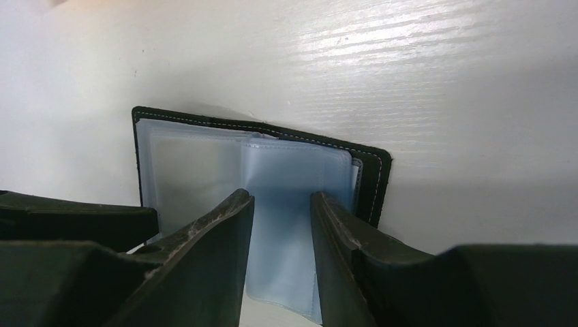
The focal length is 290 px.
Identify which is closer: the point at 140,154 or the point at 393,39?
the point at 393,39

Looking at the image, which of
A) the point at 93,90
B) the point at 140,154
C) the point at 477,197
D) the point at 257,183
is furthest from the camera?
the point at 93,90

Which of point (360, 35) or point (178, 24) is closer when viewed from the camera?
point (360, 35)

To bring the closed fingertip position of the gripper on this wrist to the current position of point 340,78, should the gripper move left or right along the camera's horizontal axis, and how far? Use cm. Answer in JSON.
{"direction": "right", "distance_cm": 2.8}

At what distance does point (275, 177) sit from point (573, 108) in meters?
0.121

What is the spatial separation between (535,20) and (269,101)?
11.3 cm

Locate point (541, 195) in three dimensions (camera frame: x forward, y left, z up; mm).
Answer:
(109, -96, -12)

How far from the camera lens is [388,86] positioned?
0.419 feet

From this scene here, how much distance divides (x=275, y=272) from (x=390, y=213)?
0.242ft

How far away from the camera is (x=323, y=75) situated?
0.141 m

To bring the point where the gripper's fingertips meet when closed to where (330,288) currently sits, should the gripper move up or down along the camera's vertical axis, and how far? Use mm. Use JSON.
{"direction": "down", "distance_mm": 26}

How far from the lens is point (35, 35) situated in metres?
0.268

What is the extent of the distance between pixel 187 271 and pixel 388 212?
108 millimetres

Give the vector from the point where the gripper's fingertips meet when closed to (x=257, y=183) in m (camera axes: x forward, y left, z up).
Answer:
(0.010, 0.013, 0.007)

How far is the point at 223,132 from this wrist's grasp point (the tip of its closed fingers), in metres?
0.051

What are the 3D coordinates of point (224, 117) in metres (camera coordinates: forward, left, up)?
(0.178, 0.038, 0.027)

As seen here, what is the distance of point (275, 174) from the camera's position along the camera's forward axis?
154 millimetres

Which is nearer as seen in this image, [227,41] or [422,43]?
[422,43]

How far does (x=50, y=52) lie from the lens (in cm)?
26.2

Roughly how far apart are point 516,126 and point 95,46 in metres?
0.274

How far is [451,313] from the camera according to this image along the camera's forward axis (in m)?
0.036

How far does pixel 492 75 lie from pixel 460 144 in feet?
0.092

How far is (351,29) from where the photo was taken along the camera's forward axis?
130 millimetres

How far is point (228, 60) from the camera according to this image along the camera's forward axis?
16.7cm

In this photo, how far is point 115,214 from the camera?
6.50 inches

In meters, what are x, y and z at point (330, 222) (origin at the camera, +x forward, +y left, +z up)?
(0.104, -0.015, -0.021)

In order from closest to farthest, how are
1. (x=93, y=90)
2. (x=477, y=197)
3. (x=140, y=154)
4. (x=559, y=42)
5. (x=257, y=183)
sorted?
(x=559, y=42)
(x=477, y=197)
(x=257, y=183)
(x=140, y=154)
(x=93, y=90)
